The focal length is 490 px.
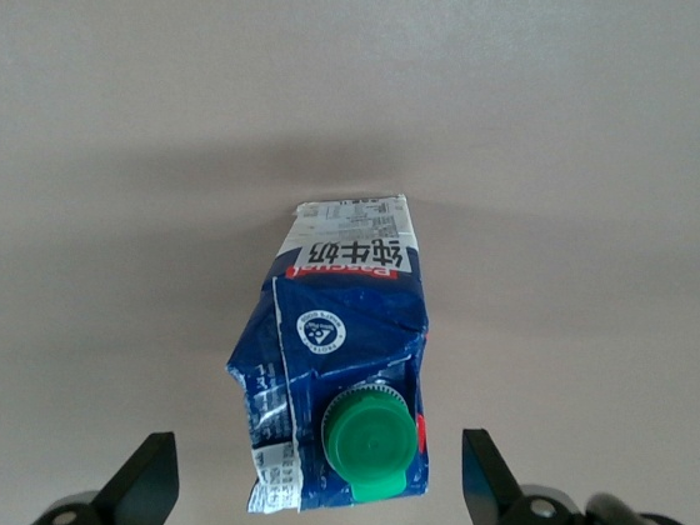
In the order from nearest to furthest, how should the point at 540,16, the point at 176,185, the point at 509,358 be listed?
the point at 540,16 → the point at 176,185 → the point at 509,358

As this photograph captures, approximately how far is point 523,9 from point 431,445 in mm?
328

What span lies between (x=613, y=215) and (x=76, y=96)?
1.211 ft

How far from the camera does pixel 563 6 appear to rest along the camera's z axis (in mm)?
288

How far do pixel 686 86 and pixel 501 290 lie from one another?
174mm

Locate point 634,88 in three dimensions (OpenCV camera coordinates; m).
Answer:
(0.180, -0.110, 0.302)

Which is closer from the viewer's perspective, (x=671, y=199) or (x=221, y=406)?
(x=671, y=199)

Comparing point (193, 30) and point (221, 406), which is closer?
point (193, 30)

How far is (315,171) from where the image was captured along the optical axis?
32.7 centimetres

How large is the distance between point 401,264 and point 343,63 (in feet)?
0.525

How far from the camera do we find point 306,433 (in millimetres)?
160

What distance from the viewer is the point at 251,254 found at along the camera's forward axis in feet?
1.146

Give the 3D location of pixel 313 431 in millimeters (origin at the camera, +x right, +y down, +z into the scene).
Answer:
(-12, 56, 160)

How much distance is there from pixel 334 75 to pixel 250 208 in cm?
10.5

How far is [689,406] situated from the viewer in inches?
15.04

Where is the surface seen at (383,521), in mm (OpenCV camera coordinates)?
(30, 235, 435)

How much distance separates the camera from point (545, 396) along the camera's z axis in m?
0.383

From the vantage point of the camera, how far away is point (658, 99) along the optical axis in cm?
30.4

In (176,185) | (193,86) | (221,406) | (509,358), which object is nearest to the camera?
(193,86)

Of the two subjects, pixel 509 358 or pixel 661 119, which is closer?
pixel 661 119

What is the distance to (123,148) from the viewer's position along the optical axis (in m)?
0.326

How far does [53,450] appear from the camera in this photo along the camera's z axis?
41.8 cm

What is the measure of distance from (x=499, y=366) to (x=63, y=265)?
339mm
